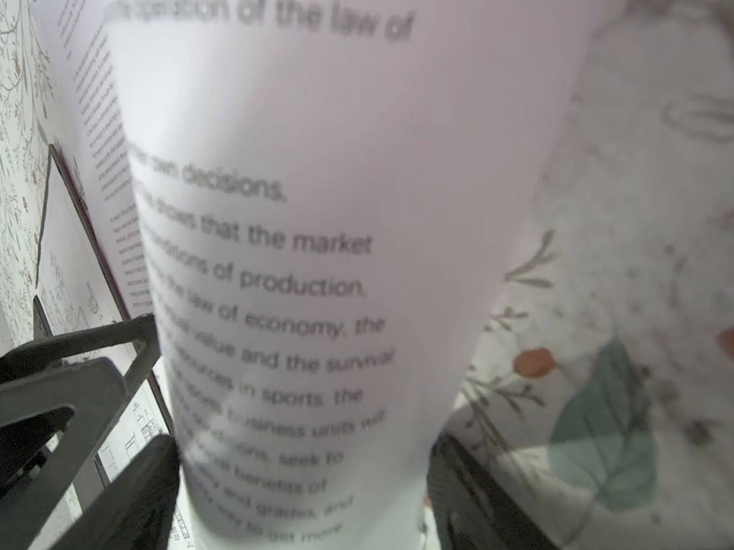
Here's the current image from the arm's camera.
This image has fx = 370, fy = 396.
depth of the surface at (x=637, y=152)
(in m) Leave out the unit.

0.066

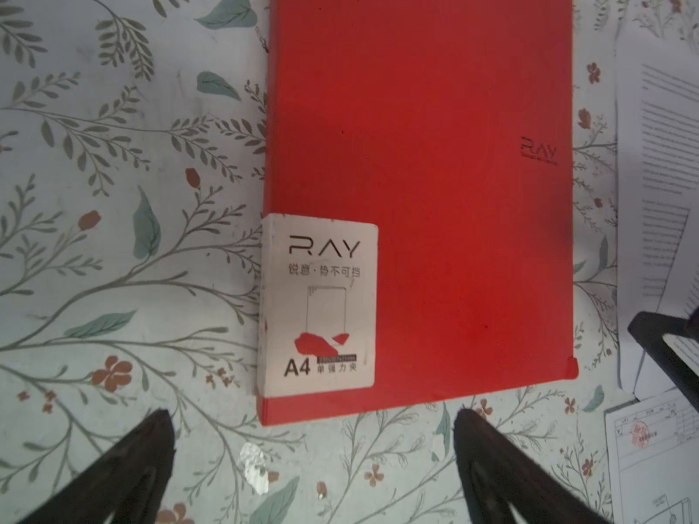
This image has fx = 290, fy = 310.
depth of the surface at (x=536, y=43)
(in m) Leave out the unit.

0.231

